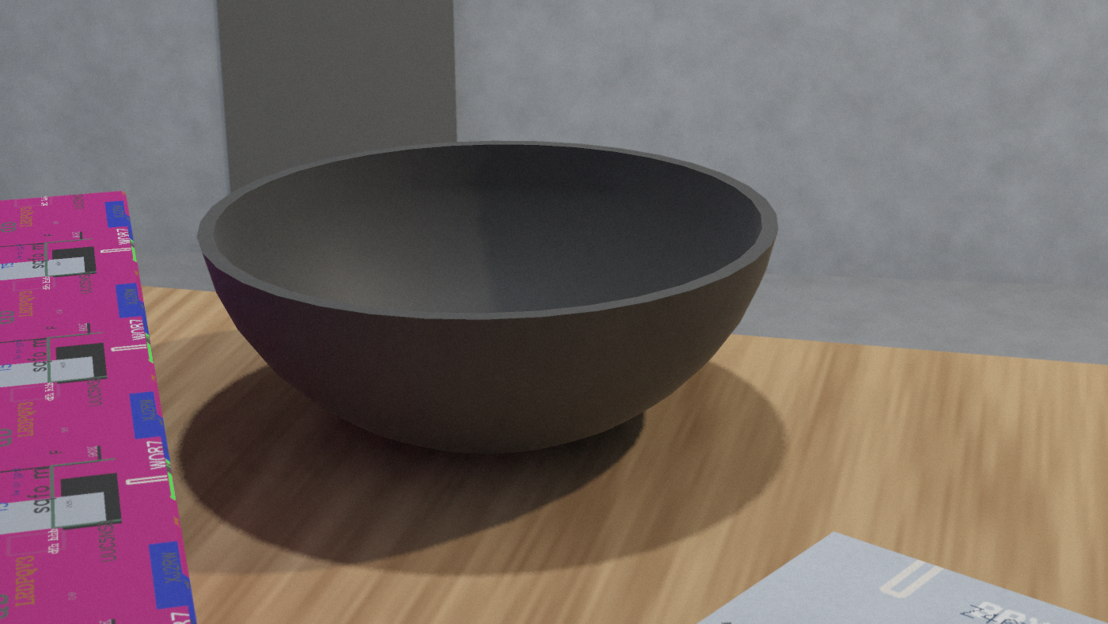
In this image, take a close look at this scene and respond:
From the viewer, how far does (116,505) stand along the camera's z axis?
10.06 inches

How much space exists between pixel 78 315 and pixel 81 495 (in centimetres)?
7.2

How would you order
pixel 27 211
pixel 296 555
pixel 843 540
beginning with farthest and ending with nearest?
pixel 27 211 > pixel 296 555 > pixel 843 540

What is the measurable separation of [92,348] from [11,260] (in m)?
0.051

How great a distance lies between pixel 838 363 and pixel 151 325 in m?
0.150

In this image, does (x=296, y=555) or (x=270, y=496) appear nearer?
(x=296, y=555)

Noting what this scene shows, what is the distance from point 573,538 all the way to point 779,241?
2.452 m

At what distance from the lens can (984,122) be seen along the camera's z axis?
2648mm

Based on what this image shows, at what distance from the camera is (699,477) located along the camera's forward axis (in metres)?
0.343

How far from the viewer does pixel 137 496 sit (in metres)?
0.258

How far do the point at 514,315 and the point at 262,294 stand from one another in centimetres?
4.6

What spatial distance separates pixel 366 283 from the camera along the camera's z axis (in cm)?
39.9

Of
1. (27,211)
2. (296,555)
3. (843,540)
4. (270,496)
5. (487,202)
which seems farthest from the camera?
(487,202)

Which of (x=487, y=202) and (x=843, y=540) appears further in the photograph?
(x=487, y=202)

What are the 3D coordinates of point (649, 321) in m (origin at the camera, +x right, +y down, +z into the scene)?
(0.016, 0.002, 0.321)

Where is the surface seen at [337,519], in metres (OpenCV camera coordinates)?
(-0.037, 0.036, 0.329)

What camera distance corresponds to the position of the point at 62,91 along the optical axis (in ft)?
9.251

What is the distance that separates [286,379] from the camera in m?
0.346

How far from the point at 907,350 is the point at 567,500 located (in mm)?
100

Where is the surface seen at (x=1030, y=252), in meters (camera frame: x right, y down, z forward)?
(0.676, -0.085, 2.704)

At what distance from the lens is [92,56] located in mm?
2794

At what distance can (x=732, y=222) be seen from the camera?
379 mm

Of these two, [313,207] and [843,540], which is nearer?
[843,540]
